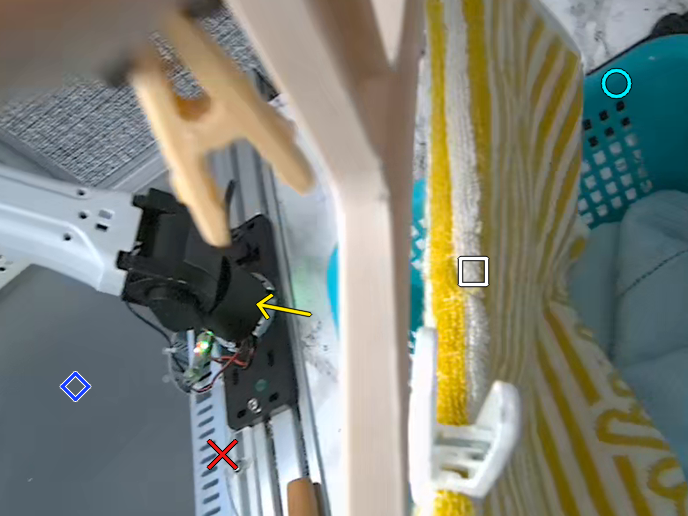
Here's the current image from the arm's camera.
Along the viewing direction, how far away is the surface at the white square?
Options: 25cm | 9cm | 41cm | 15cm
15cm
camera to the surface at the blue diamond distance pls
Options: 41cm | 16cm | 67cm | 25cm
67cm
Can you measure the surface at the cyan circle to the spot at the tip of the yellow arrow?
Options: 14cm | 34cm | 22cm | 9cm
34cm
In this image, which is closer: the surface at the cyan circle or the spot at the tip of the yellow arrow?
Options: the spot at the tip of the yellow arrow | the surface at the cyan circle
the surface at the cyan circle
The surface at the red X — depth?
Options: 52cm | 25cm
52cm
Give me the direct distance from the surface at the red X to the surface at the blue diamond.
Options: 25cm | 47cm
25cm
